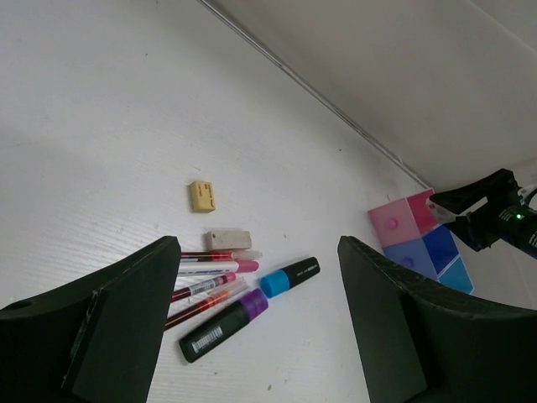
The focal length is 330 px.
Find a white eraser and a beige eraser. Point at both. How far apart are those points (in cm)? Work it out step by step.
White eraser: at (219, 239), depth ≈ 35.5 cm
Beige eraser: at (202, 195), depth ≈ 35.4 cm
Gap in the image plane ≈ 5.1 cm
Depth gap = 35.5 - 35.4 = 0.1 cm
Distance = sqrt(gap in the image plane^2 + depth gap^2) = sqrt(5.1^2 + 0.1^2) = 5.1 cm
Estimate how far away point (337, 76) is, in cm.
64.0
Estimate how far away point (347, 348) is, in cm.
45.2
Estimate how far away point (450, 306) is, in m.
0.069
